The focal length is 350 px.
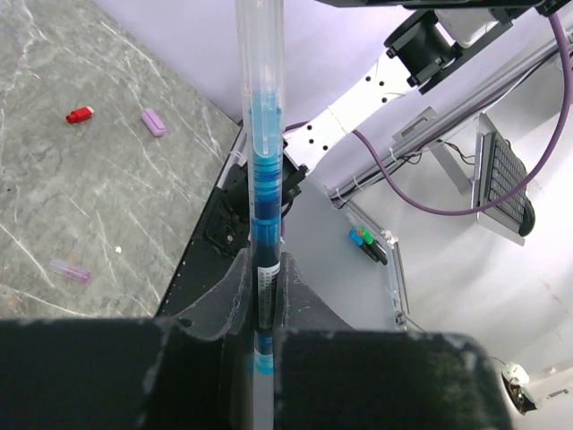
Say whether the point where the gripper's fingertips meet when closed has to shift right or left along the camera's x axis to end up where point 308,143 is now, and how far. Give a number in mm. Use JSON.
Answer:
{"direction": "right", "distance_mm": 38}

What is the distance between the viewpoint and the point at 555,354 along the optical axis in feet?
4.522

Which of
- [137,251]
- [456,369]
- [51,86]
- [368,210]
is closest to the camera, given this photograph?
[456,369]

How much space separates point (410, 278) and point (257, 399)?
875 mm

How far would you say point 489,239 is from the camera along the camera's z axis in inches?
42.09

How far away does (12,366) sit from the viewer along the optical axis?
33 millimetres

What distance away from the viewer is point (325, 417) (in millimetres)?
31

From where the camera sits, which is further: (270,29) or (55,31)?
(55,31)

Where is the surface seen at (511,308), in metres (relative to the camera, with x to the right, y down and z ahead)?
(0.813, 0.328, 1.245)

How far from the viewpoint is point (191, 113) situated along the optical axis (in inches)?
25.93

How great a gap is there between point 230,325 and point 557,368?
1038 millimetres

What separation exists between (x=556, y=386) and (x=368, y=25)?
0.899 metres

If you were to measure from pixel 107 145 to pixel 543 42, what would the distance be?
0.758 meters

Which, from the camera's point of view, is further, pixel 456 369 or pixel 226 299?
pixel 226 299

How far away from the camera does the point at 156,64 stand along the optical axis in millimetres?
659

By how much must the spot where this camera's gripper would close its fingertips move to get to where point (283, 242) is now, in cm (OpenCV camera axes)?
(0.2, 2.8, 48.8)

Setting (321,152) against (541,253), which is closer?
(321,152)

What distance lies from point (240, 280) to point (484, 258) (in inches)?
47.44

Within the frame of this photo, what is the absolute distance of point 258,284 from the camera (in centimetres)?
11.9

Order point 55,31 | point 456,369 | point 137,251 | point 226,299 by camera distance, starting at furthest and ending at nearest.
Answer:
point 55,31 → point 137,251 → point 226,299 → point 456,369

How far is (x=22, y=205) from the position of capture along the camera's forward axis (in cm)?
36.0

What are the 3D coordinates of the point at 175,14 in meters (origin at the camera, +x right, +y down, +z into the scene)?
(-0.213, -0.394, 0.676)

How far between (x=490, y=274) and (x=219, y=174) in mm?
994

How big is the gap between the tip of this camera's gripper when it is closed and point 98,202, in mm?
354

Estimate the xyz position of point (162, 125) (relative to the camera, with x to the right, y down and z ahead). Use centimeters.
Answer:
(-19.5, -14.5, 55.6)

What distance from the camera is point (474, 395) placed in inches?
1.23

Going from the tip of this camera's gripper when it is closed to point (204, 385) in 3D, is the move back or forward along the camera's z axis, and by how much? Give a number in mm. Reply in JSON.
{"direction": "back", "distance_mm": 91}
